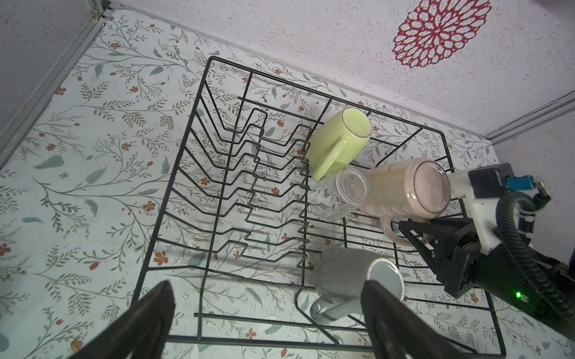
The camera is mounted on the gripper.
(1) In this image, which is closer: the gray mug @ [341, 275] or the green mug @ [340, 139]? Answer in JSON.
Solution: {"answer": "gray mug"}
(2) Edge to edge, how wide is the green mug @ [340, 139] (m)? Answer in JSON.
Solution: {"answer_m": 0.075}
